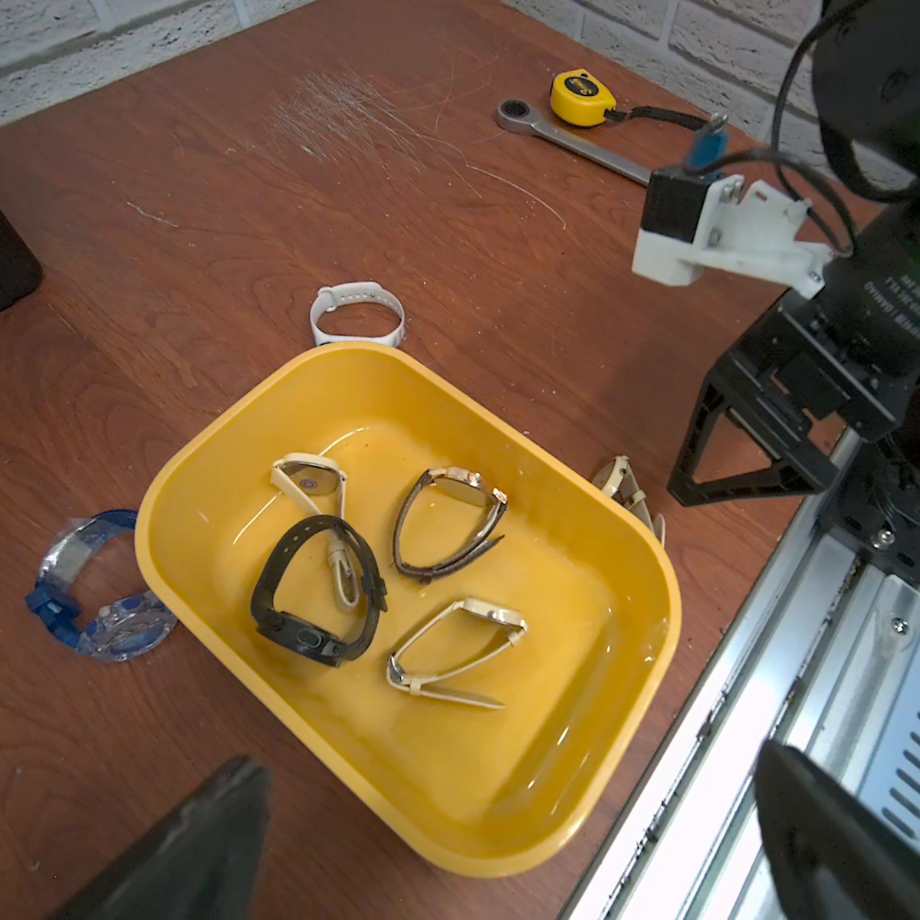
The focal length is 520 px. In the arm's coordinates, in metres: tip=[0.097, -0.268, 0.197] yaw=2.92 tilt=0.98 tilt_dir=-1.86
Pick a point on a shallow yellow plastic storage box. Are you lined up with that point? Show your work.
Shallow yellow plastic storage box: at (485, 783)
Going straight down, the gripper lands at: (486, 773)
Offset right in the image ≈ 0.000 m
Offset up in the image ≈ -0.004 m
Image right, in the arm's axes = (cos(yaw), sin(yaw)) = (cos(2.92), sin(2.92)) = (-0.976, 0.220)
Image up, in the arm's axes = (-sin(yaw), cos(yaw)) = (-0.220, -0.976)
Move = offset right × image right + offset up × image up = 0.000 × (-0.976, 0.220) + (-0.004) × (-0.220, -0.976) = (0.001, 0.004) m
Target = tip + move = (0.097, -0.268) + (0.001, 0.004) = (0.098, -0.264) m
Length of the move = √(0.001² + 0.004²) = 0.004 m
Lined up (within 0.02 m)? 0.004 < 0.02, so yes
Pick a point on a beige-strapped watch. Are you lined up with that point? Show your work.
Beige-strapped watch: at (307, 474)
Going straight down, the gripper lands at: (486, 773)
Offset right in the image ≈ -0.112 m
Offset up in the image ≈ 0.149 m
Image right, in the arm's axes = (cos(yaw), sin(yaw)) = (cos(2.92), sin(2.92)) = (-0.976, 0.220)
Image up, in the arm's axes = (-sin(yaw), cos(yaw)) = (-0.220, -0.976)
Move = offset right × image right + offset up × image up = -0.112 × (-0.976, 0.220) + 0.149 × (-0.220, -0.976) = (0.077, -0.170) m
Target = tip + move = (0.097, -0.268) + (0.077, -0.170) = (0.174, -0.438) m
Length of the move = √(0.077² + (-0.170)²) = 0.187 m
Lined up (within 0.02 m)? 0.187 ≥ 0.02, so no
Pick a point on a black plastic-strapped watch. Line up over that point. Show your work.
Black plastic-strapped watch: at (296, 634)
Going straight down, the gripper lands at: (486, 773)
Offset right in the image ≈ -0.096 m
Offset up in the image ≈ 0.056 m
Image right, in the arm's axes = (cos(yaw), sin(yaw)) = (cos(2.92), sin(2.92)) = (-0.976, 0.220)
Image up, in the arm's axes = (-sin(yaw), cos(yaw)) = (-0.220, -0.976)
Move = offset right × image right + offset up × image up = -0.096 × (-0.976, 0.220) + 0.056 × (-0.220, -0.976) = (0.081, -0.076) m
Target = tip + move = (0.097, -0.268) + (0.081, -0.076) = (0.178, -0.344) m
Length of the move = √(0.081² + (-0.076)²) = 0.111 m
Already lined up (within 0.02 m)? 0.111 ≥ 0.02, so no
